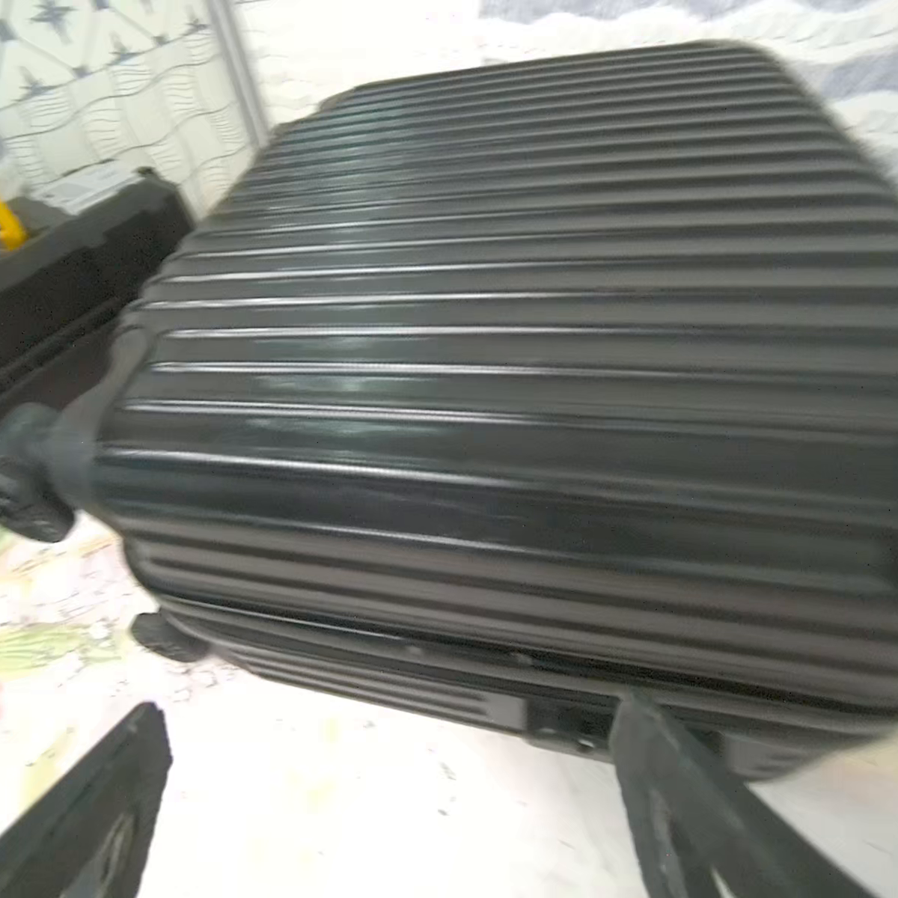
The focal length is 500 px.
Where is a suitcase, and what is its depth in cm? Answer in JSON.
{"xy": [566, 406], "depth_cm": 14.7}
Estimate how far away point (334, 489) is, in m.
0.153
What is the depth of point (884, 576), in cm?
12.0
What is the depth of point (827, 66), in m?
0.368
